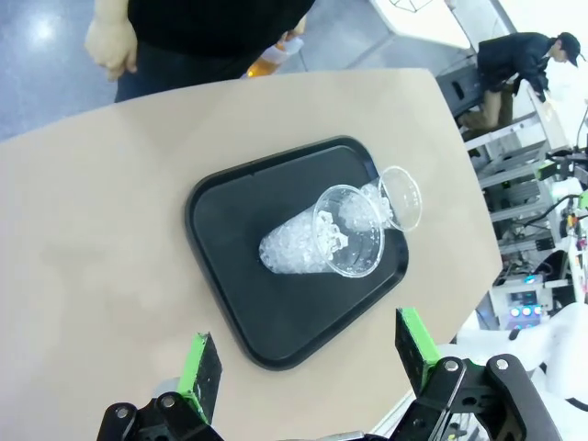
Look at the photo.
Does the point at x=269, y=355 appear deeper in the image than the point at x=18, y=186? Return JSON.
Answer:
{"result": true}
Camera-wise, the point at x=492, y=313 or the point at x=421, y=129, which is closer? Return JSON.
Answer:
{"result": "point at x=421, y=129"}
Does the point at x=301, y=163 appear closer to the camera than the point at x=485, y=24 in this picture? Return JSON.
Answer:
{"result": true}
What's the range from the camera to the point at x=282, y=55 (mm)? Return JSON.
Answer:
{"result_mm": 1287}
